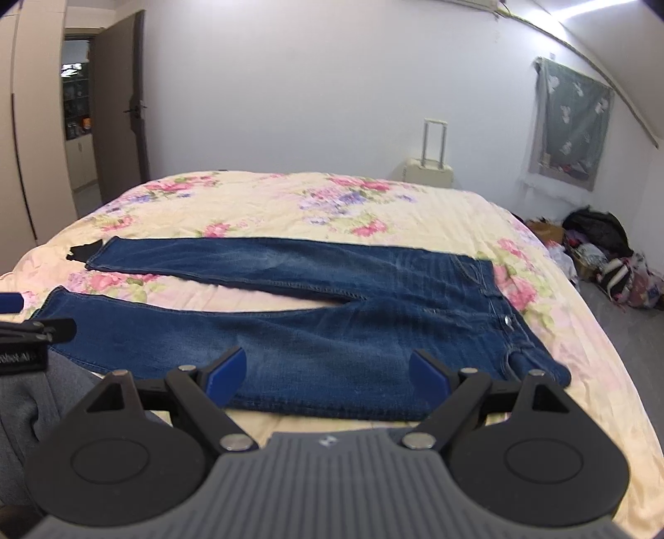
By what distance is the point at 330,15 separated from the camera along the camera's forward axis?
5.622ft

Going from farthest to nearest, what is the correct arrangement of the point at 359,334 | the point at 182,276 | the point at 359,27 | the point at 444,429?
1. the point at 359,27
2. the point at 182,276
3. the point at 359,334
4. the point at 444,429

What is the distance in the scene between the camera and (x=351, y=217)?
0.914 meters

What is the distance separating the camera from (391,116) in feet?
6.819

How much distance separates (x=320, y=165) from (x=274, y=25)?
1.254 metres

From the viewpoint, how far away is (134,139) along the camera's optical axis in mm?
2135

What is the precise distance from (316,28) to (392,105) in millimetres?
855

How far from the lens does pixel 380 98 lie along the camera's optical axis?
201.7 centimetres

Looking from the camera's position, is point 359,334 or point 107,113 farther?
point 107,113

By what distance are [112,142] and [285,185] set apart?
2.332 metres

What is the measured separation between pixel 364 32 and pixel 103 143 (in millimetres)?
2561

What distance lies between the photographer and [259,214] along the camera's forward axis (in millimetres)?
918

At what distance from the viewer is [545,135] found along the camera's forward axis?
6.343 ft

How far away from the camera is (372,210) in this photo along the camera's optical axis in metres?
0.966

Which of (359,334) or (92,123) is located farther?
(92,123)

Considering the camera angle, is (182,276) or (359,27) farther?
(359,27)

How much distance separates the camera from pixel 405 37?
174.2cm

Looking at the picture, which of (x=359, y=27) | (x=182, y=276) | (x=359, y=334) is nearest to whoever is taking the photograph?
(x=359, y=334)

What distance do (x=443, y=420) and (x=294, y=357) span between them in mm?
383

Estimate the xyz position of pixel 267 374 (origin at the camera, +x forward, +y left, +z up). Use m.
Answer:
(0.405, 0.085, -0.133)

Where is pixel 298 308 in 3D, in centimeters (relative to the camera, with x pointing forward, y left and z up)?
(55.6, 5.6, -5.6)

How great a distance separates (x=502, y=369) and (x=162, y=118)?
118.20 inches

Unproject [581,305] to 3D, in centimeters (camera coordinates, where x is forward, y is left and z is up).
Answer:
(61.4, -65.8, -7.6)
